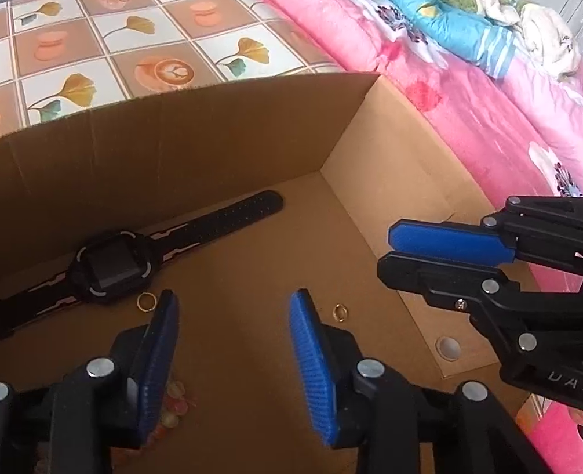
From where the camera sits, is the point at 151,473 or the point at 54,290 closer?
the point at 151,473

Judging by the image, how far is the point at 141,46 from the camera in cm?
31.4

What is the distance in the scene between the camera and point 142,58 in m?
0.30

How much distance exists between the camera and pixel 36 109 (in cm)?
23.3

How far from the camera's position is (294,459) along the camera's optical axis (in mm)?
190

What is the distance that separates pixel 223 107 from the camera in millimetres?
170

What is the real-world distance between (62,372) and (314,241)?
0.19m

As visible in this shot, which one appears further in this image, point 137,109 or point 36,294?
point 36,294

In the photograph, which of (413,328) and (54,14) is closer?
(413,328)

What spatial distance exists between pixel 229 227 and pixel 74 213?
0.11m

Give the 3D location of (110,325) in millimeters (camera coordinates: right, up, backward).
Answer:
(-105, -54, -187)

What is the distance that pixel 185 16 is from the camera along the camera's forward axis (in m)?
0.36

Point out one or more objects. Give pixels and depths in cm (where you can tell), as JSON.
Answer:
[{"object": "open cardboard box", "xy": [126, 150], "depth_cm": 15.5}, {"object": "black watch", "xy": [113, 267], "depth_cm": 19.1}, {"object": "table", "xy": [65, 56], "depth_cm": 27.2}, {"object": "bead bracelet", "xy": [172, 398]}, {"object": "pink bed", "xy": [433, 75], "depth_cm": 42.2}]

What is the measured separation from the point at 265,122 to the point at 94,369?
16.7cm

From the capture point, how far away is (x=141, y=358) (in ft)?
0.26

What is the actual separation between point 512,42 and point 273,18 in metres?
0.49

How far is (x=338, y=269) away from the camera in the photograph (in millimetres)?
265

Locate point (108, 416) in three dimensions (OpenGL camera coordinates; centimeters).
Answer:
(-3.6, -3.8, -6.0)
